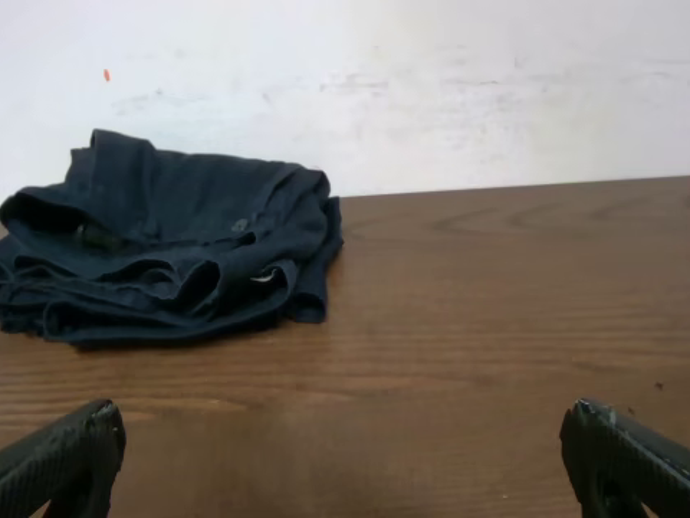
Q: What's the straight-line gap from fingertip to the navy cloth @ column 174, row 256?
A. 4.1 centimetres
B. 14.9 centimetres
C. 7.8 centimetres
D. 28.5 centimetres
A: D.
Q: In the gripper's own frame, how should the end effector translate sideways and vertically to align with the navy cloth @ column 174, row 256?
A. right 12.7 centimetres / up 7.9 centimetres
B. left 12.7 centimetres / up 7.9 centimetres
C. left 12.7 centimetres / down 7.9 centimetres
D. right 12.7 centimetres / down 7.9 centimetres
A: C.
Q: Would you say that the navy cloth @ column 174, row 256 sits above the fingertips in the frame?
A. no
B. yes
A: B.
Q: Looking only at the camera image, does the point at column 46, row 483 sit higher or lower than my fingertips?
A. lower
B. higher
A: A.
